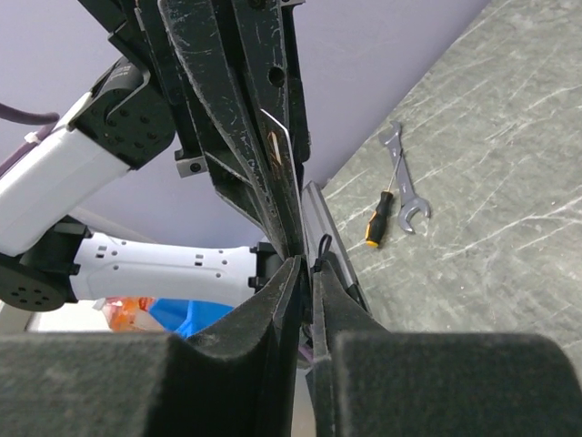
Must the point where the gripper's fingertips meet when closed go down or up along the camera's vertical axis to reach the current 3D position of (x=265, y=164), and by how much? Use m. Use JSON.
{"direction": "up", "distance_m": 0.042}

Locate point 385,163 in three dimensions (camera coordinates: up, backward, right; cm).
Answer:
(8.8, -62.3, 15.2)

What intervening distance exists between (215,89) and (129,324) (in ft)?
2.812

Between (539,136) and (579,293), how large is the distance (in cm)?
18.7

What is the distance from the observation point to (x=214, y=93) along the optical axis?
174 millimetres

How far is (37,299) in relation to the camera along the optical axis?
0.429m

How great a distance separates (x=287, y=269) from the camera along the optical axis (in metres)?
0.129

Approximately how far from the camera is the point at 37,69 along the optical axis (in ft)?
1.999

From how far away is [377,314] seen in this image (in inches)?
19.69

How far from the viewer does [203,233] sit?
807mm

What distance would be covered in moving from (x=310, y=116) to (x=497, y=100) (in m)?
0.310

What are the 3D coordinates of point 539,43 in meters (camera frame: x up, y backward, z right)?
(0.223, -0.473, 0.316)

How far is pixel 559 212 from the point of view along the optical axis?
0.365 m

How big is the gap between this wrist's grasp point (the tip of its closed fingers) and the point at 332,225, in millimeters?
518

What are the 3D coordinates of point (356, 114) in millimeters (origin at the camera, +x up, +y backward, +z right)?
(187, -701, 119)

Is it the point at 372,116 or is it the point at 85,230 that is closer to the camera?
the point at 85,230

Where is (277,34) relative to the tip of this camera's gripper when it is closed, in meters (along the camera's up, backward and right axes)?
(0.099, -0.025, -0.012)

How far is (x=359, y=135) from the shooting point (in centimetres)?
72.8

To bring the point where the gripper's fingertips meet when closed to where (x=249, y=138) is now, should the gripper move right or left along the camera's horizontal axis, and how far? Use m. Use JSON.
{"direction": "left", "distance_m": 0.024}

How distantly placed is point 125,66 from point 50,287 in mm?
245

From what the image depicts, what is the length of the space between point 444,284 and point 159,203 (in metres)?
0.530

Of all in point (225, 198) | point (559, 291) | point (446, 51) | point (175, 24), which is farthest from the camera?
point (446, 51)

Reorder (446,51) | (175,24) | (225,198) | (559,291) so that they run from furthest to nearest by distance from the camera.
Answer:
(446,51), (559,291), (225,198), (175,24)

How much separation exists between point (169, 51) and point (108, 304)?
88.7 centimetres

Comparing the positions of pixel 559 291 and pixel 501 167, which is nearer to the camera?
pixel 559 291

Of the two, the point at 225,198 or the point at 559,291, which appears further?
the point at 559,291

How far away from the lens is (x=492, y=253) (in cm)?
40.5
